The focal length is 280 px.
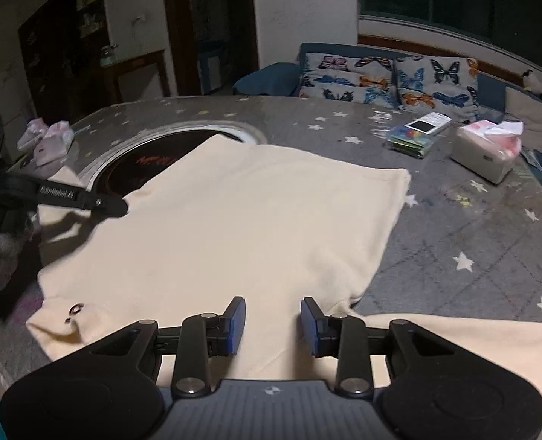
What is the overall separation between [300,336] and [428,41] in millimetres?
2642

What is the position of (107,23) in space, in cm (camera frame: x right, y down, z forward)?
(-175.9, -216.3, 207.4)

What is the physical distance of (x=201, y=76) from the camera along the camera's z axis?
2.957 m

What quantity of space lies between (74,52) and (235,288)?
13.259ft

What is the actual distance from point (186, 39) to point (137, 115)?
2.233 metres

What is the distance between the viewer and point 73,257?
9.23 inches

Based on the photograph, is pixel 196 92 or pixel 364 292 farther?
pixel 196 92

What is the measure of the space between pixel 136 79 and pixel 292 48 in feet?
5.339

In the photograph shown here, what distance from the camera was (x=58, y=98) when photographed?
2.627 metres

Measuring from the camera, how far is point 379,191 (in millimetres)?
272

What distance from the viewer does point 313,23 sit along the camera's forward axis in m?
1.735

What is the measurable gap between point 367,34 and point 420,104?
888 millimetres

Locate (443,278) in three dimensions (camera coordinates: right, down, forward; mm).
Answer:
(141, 46, 194)

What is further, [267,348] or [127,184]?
[127,184]

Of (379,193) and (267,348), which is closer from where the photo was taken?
(267,348)

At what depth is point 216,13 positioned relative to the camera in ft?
10.584

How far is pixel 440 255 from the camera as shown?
0.214 metres

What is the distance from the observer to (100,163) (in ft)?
1.387

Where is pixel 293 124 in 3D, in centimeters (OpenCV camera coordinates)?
(3.8, -16.4, 45.9)

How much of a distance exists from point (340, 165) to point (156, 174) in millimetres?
246

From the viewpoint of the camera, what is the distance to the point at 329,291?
0.185 meters

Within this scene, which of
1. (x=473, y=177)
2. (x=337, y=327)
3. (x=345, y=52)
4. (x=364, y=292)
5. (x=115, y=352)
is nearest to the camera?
(x=115, y=352)

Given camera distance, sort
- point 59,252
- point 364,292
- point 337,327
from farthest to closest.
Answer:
1. point 59,252
2. point 364,292
3. point 337,327
